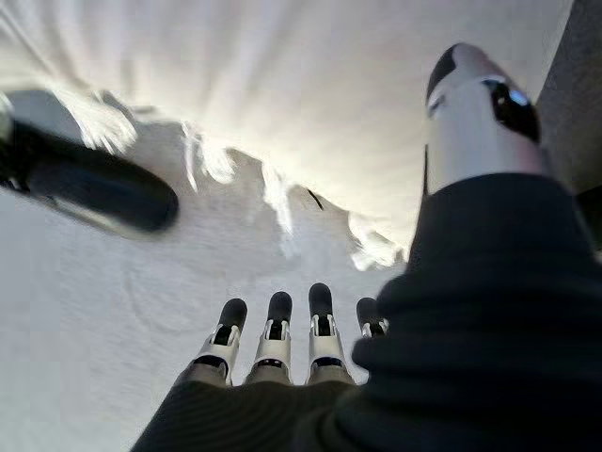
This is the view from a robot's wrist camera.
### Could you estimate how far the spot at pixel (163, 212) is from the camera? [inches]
6.9

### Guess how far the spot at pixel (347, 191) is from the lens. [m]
0.191

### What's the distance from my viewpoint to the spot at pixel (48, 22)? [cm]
15.7

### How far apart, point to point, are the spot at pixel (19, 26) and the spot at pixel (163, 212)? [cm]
12.5

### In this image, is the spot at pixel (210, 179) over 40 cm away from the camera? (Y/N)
N.

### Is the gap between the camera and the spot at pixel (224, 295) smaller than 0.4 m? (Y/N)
Y.

